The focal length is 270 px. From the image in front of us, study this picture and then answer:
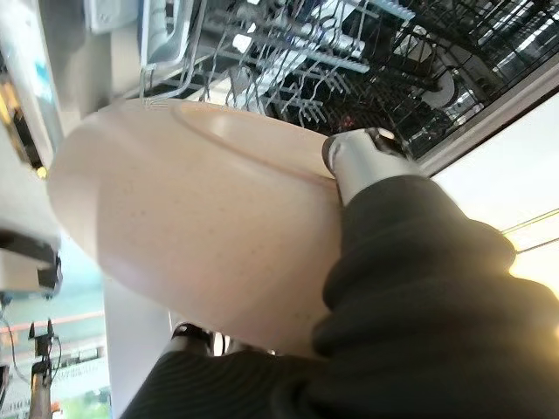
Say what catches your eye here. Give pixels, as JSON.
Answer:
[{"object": "beige plate", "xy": [191, 218]}, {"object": "black wire dishwasher rack", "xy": [350, 52]}]

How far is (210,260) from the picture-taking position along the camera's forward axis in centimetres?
8.0

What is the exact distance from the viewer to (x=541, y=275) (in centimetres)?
61.0
